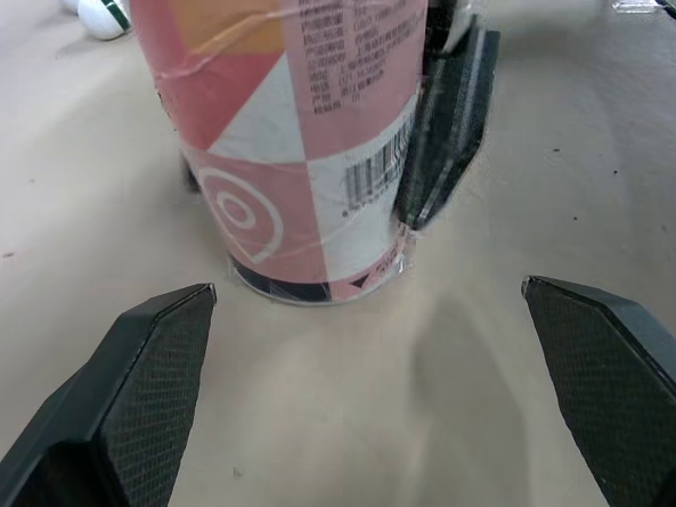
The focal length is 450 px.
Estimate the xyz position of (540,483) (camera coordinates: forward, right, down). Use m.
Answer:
(0.082, 0.038, 0.043)

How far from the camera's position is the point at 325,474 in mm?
88

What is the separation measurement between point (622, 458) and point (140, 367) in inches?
2.89

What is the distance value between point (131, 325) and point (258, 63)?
0.05 meters

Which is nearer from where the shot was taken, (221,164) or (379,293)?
(221,164)

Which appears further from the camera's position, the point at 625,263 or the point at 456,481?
the point at 625,263

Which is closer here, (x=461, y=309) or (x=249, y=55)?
(x=249, y=55)

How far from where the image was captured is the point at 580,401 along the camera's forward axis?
7.6cm

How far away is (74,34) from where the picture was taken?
249mm

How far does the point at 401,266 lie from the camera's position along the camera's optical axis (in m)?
0.12

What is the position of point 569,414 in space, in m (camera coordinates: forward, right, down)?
(0.082, 0.043, 0.030)

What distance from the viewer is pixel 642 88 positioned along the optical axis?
0.16 meters

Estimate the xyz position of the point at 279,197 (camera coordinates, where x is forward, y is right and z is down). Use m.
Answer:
(0.092, -0.012, -0.011)

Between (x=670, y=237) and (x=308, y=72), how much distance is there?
10.8 cm

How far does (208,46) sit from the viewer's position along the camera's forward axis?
7.1 centimetres

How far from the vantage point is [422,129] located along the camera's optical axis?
0.12 metres

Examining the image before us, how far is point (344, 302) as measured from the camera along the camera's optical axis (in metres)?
0.12

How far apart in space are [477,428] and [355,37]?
78 mm

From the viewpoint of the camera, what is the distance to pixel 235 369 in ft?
0.34

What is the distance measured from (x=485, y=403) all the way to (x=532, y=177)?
0.08 m

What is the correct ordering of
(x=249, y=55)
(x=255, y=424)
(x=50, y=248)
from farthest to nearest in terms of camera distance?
(x=50, y=248) > (x=255, y=424) > (x=249, y=55)

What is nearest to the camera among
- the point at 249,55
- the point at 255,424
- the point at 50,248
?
the point at 249,55

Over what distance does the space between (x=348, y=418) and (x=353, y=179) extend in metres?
0.05
